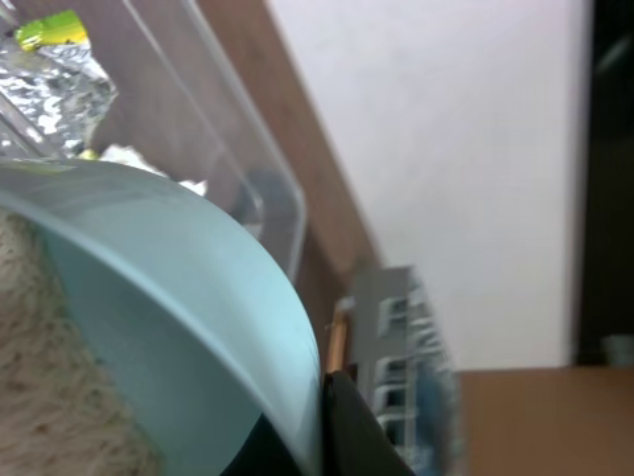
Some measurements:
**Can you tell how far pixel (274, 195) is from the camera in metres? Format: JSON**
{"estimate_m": 0.316}

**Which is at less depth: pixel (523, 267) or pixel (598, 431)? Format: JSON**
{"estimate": "pixel (523, 267)"}

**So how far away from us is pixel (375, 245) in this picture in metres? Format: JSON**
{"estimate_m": 0.867}

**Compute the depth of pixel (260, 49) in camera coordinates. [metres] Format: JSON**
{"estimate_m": 0.515}

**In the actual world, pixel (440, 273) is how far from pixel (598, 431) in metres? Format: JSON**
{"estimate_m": 0.622}

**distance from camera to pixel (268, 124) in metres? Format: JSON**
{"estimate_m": 0.507}

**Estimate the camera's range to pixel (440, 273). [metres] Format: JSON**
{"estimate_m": 0.903}

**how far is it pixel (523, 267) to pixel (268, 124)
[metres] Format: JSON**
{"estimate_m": 0.627}

